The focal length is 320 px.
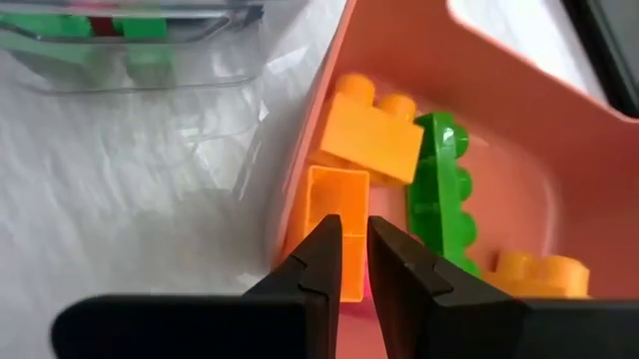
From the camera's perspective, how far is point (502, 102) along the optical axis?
22.6cm

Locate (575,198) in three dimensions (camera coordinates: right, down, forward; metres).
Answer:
(0.201, 0.014, 0.251)

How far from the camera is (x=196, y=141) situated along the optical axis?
0.648ft

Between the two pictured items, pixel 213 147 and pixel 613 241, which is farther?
pixel 613 241

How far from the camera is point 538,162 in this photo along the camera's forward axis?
26.5 centimetres

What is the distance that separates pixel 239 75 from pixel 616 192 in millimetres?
276

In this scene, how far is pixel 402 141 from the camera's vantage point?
197 mm

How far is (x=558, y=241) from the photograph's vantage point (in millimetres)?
255

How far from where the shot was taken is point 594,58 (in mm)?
329

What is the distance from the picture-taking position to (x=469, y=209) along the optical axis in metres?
0.246

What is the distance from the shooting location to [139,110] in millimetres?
188

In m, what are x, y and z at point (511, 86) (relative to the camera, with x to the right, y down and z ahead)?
(0.126, -0.062, 0.211)

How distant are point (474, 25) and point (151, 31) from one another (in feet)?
0.854

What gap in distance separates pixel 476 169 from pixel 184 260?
8.66 inches

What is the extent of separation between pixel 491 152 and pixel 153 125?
0.810ft

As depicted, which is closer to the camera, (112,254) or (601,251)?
(112,254)
